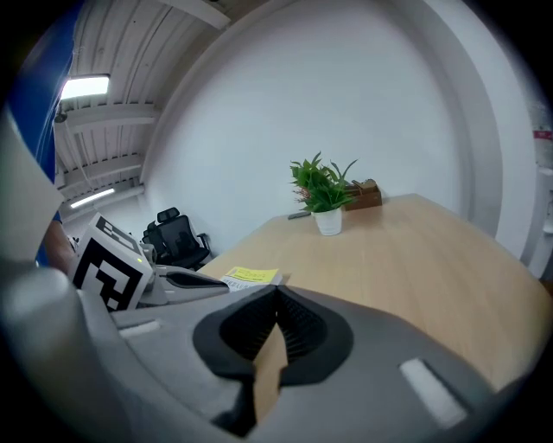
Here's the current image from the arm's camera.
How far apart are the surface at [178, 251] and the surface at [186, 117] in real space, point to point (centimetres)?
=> About 180.1 cm apart.
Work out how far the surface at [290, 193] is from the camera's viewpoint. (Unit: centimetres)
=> Roughly 92.6 cm.
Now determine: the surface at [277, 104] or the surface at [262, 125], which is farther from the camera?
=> Looks like the surface at [262, 125].
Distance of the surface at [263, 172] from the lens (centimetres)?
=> The depth is 96.6 cm.
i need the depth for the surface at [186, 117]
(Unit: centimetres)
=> Estimated at 114.7 cm.
